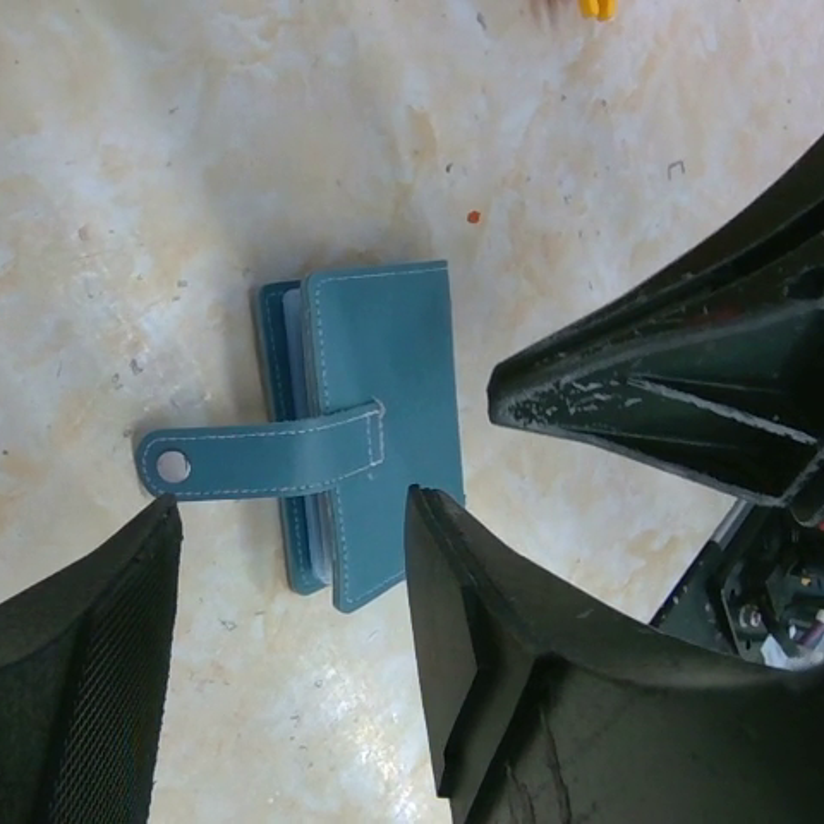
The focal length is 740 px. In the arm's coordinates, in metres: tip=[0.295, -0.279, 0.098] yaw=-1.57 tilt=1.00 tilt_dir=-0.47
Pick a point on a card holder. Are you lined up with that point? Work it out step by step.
Card holder: pixel (354, 442)
Going straight down, the gripper lands at: (152, 475)
Offset right in the picture ≈ 0.054 m
Offset up in the picture ≈ 0.009 m
Picture right, in the arm's axes = (cos(yaw), sin(yaw)) = (cos(-1.57), sin(-1.57)) = (0.001, -1.000)
Picture up, in the arm's axes = (-sin(yaw), cos(yaw)) = (1.000, 0.001)
Move = offset right × picture right + offset up × picture up = 0.054 × (0.001, -1.000) + 0.009 × (1.000, 0.001) = (0.009, -0.054) m
Goal = tip + move = (0.295, -0.279) + (0.009, -0.054) = (0.304, -0.333) m
Length of the move = √(0.009² + (-0.054)²) = 0.055 m
Lined up (within 0.02 m)? 0.055 ≥ 0.02, so no
